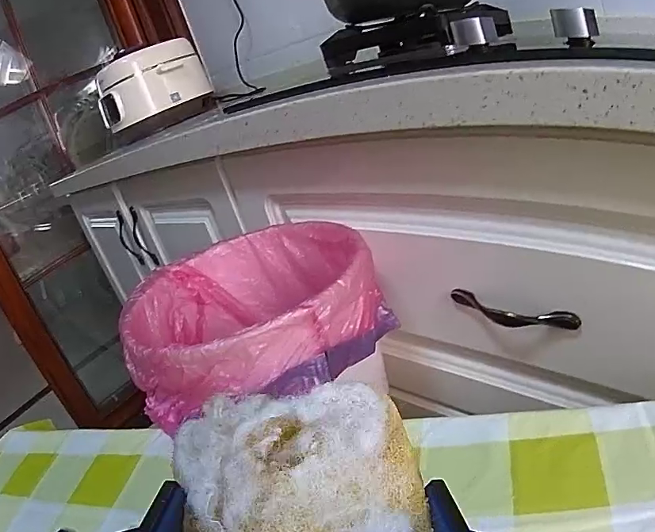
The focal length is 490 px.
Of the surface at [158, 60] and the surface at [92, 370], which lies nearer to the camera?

the surface at [158, 60]

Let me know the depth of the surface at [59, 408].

~1.700 metres

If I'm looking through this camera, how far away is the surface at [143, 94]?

~1.104 metres

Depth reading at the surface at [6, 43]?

~1.123 metres

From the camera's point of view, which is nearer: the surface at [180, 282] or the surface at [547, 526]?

the surface at [547, 526]

